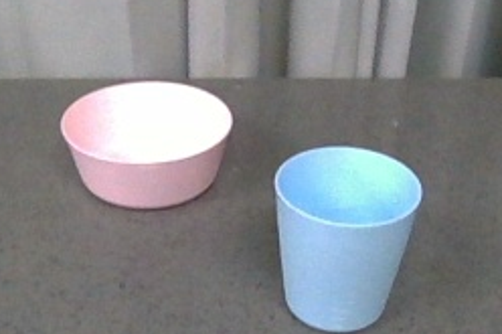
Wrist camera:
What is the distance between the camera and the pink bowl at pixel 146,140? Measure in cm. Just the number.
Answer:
63.9
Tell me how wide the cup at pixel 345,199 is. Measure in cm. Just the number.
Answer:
6.7
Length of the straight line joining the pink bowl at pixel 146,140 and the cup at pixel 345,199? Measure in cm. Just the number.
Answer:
21.4
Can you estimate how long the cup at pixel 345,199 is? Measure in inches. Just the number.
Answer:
4.2
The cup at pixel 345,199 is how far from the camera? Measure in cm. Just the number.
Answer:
47.3
